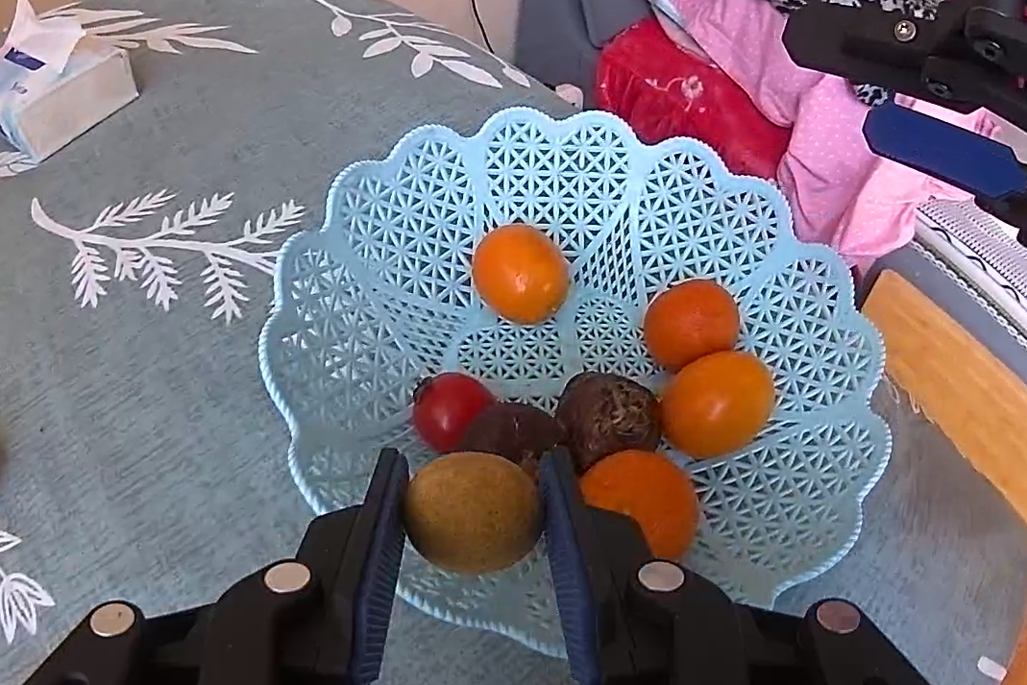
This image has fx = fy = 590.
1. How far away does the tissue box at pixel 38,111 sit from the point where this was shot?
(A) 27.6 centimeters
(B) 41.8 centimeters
(A)
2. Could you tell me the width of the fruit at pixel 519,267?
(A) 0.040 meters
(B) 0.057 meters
(A)
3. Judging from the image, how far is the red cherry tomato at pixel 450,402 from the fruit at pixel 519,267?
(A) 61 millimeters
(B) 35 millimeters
(A)
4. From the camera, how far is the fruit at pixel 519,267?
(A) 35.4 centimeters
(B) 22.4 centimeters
(B)
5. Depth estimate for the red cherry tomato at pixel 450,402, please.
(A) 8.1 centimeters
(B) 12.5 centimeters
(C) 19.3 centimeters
(C)
